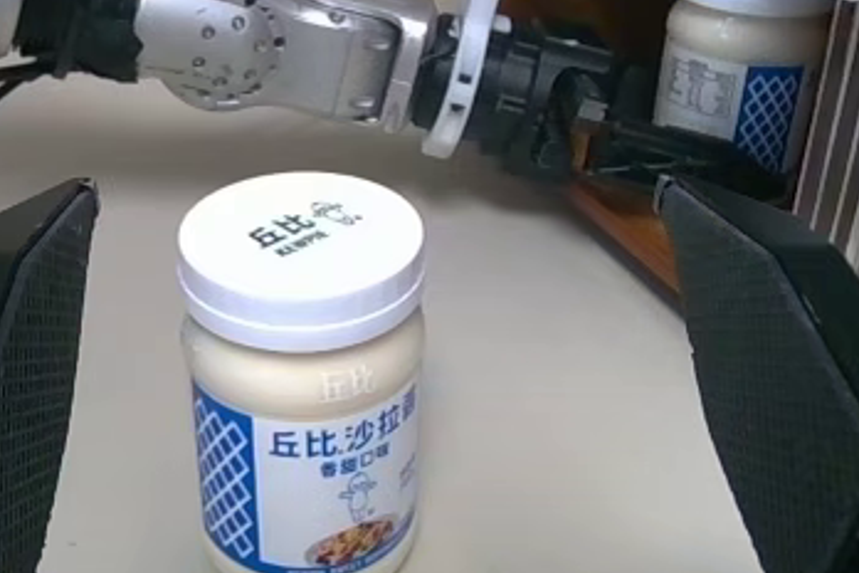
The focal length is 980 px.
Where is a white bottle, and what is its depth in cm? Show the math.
Position in the image: (299, 260)
Edges: (193, 391), (415, 391)
Apparent size = 415 - 193 = 222 px
True size ~ 4.8 cm
Distance from the camera = focal length * true size / apparent size = 980 * 4.8 / 222 = 21.2 cm
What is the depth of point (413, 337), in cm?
21.2
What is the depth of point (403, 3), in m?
0.348
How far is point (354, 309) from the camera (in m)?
0.196
